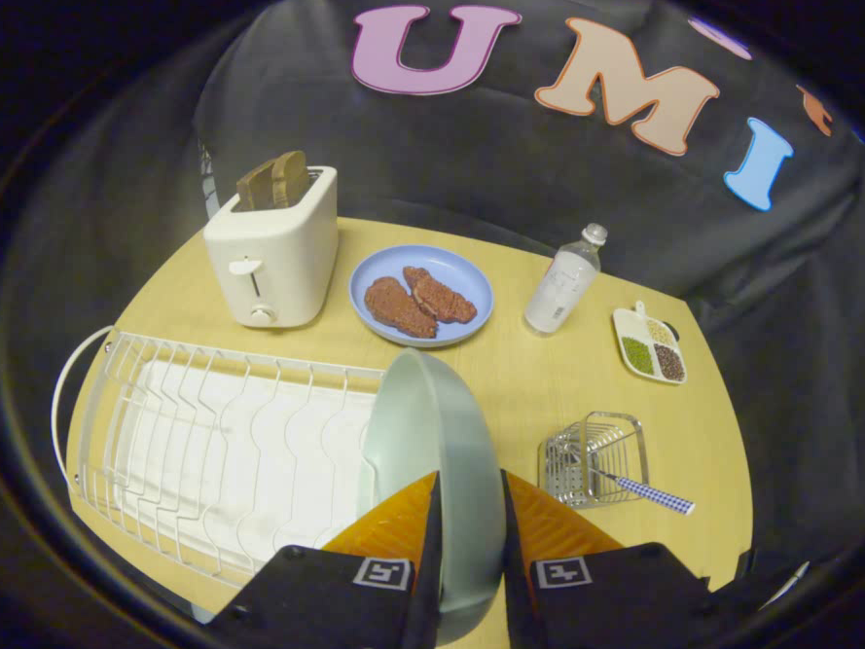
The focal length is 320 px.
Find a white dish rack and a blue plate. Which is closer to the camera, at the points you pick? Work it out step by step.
White dish rack: at (221, 473), depth ≈ 22.4 cm
Blue plate: at (450, 269), depth ≈ 49.4 cm
Depths: 22.4 < 49.4
Answer: white dish rack
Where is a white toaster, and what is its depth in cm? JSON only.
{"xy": [272, 244], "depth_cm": 24.9}
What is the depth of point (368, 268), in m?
0.444
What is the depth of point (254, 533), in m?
0.201
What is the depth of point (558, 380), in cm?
42.6
